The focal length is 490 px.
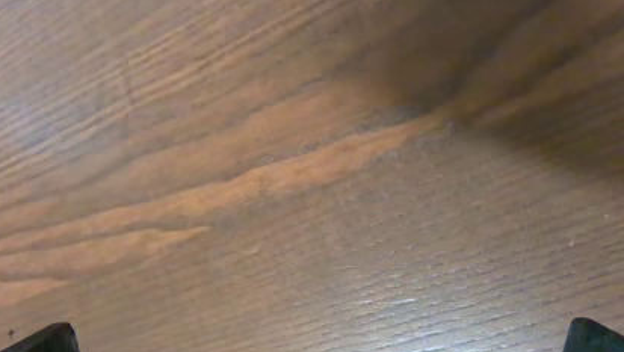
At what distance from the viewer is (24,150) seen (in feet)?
1.018

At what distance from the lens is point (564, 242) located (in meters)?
0.189

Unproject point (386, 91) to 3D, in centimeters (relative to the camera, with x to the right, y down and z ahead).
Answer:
(3.3, -3.8, 22.1)

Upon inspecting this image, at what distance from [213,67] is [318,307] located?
0.438 feet

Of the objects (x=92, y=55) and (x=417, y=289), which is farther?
(x=92, y=55)

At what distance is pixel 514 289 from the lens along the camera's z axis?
7.66 inches

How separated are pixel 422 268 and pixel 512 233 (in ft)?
0.131

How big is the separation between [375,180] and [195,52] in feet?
0.399

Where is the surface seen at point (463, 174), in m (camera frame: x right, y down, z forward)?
(0.064, -0.001, 0.205)

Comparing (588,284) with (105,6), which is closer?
(588,284)

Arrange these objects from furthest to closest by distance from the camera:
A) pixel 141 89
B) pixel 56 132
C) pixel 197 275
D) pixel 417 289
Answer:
pixel 56 132
pixel 141 89
pixel 197 275
pixel 417 289

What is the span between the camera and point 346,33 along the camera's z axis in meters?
0.230

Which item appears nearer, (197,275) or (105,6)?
(197,275)

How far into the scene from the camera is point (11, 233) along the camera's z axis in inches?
12.22

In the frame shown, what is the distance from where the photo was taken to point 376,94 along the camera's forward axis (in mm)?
223

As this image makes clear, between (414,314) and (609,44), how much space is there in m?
0.133

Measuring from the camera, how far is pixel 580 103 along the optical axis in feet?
0.622

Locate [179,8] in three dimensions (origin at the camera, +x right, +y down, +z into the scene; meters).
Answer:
(-0.073, -0.092, 0.270)

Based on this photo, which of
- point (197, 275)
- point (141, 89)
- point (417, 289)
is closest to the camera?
point (417, 289)

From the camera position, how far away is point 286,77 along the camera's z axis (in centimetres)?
24.1

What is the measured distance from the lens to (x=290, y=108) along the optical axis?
0.785 feet

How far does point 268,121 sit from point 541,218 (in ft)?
0.430

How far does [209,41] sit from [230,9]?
2.0 cm
